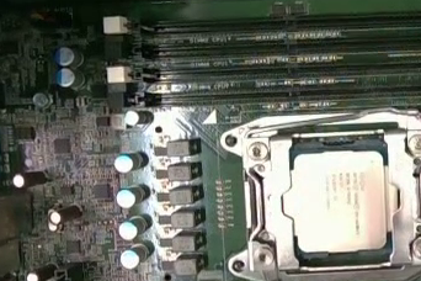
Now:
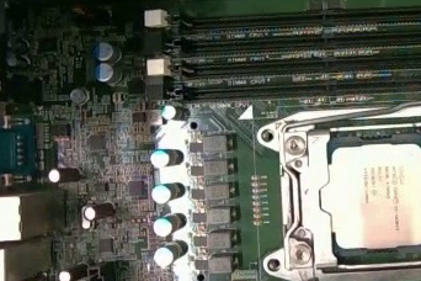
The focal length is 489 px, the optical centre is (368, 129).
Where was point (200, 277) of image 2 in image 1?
[167, 277]
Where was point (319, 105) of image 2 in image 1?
[282, 110]
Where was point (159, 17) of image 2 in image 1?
[118, 24]
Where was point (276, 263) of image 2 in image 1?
[240, 264]
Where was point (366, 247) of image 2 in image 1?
[327, 250]
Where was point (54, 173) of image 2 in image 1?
[18, 177]
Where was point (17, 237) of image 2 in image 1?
out of view
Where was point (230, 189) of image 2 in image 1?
[195, 192]
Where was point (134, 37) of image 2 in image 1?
[97, 40]
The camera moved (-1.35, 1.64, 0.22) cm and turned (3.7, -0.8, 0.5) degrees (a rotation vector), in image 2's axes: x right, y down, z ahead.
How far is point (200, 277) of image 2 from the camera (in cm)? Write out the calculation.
In image 1: (167, 277)
Lens distortion: small
Corrected for the turn = (167, 277) rotated by (-3.7, 0.8, -0.5) degrees = (172, 313)
Disparity in y = 313 - 277 = 36 px
Pixels from centre = 313 - 129 = 184 px
Depth = (focal length * move down - pixels from centre * move ahead) / disparity = (489 * 1.64 - 184 * 0.22) / 36 = (801.96 - 40.48) / 36 = 761.48 / 36 = 21.2 cm
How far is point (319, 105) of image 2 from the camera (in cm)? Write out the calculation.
In image 1: (282, 110)
Lens distortion: small
Corrected for the turn = (282, 110) rotated by (-3.7, 0.8, -0.5) degrees = (289, 142)
Disparity in y = 142 - 105 = 37 px
Pixels from centre = 142 - 129 = 13 px
Depth = (focal length * move down - pixels from centre * move ahead) / disparity = (489 * 1.64 - 13 * 0.22) / 37 = (801.96 - 2.86) / 37 = 799.1 / 37 = 21.6 cm
